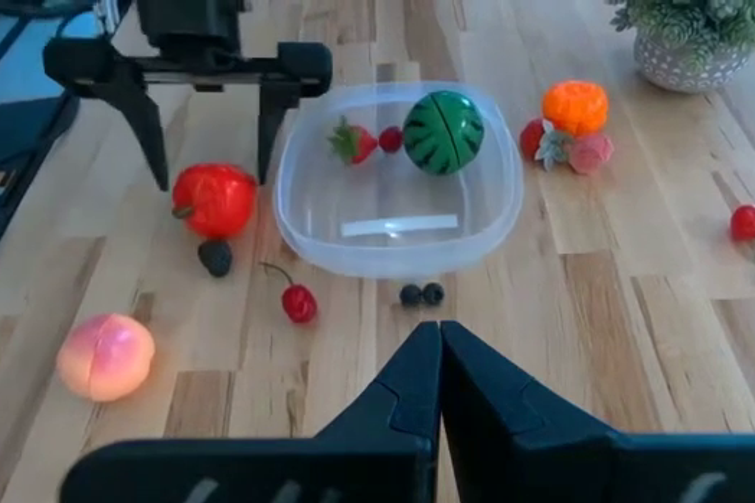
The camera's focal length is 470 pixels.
Operator: How far away along the pointing direction is the green striped ball from the gripper fingertips?
Robot: 9.9 inches
Operator: Q: Based on the wrist camera image, which vertical direction must the end effector shift to point directly at the green striped ball?
Robot: up
